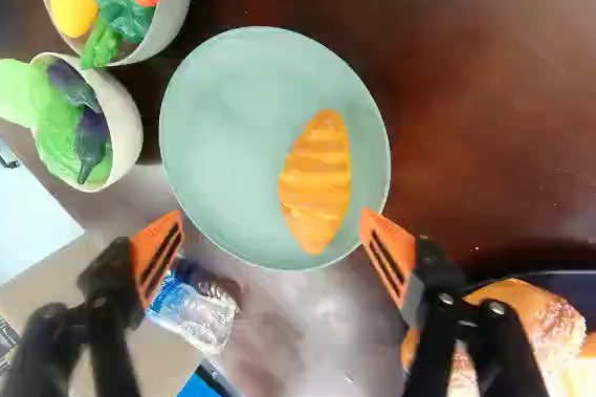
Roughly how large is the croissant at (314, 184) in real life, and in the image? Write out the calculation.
Physical size ~ 13.3 cm
Edge pixels: (314, 116), (314, 254)
Size in the image = 254 - 116 = 138 px
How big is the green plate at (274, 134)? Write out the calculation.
Physical size ~ 24.6 cm
Edge pixels: (274, 27), (274, 269)
Size in the image = 269 - 27 = 242 px
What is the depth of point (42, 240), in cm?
247.8
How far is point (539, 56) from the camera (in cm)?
16.0
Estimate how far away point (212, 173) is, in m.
0.298
